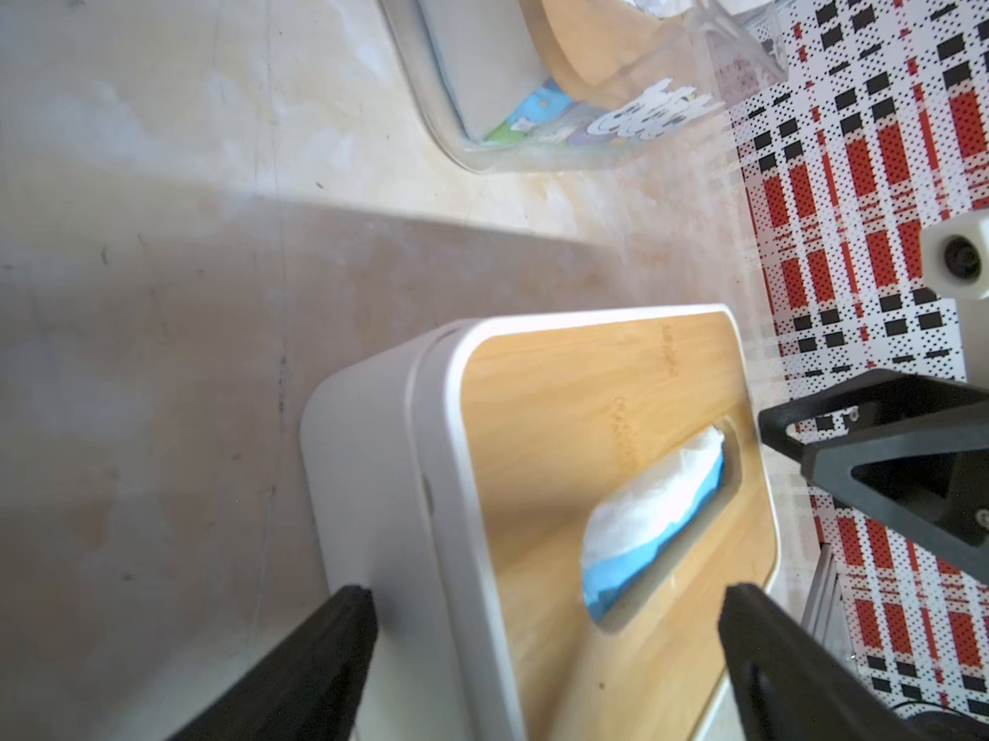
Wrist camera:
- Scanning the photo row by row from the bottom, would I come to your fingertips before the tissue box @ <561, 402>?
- Yes.
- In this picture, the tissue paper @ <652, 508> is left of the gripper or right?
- I'm going with right.
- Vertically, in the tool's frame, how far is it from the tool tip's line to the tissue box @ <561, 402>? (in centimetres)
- It's 3.6 centimetres up.
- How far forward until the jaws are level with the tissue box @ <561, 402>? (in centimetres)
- Around 2.6 centimetres forward.
